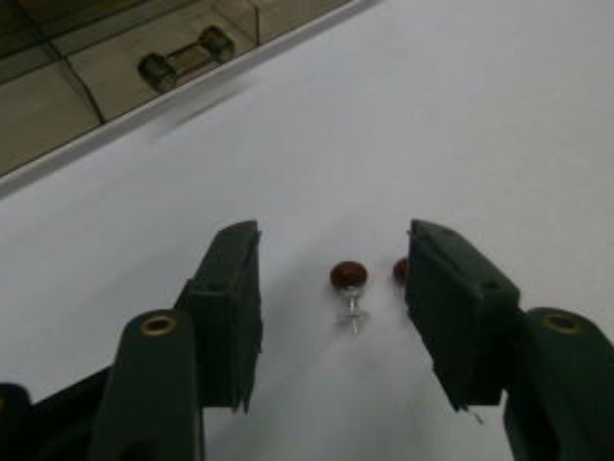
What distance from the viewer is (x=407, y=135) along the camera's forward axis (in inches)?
6.48

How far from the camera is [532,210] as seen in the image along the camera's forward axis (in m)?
0.152

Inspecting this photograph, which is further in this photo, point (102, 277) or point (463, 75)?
point (463, 75)

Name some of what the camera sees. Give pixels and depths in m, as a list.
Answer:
- drawer handle (185, 58): 0.147 m

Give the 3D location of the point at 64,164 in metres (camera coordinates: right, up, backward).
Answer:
(-0.087, 0.024, -0.145)

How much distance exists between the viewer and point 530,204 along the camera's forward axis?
0.503 feet

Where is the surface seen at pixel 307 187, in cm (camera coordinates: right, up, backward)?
(0.0, 1.5, -14.9)

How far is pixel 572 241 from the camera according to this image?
0.147 m

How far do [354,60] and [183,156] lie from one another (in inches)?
3.42

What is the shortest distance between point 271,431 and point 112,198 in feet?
0.300

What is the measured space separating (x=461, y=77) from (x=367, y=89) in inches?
1.70

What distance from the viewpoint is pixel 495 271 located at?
7.7 cm

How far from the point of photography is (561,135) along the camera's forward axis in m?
0.171

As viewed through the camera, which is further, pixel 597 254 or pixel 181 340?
pixel 597 254

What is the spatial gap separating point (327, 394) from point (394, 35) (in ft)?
0.525

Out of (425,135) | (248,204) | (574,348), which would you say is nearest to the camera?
(574,348)

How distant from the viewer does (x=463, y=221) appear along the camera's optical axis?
0.484 feet

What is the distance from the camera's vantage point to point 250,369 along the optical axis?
0.281 ft
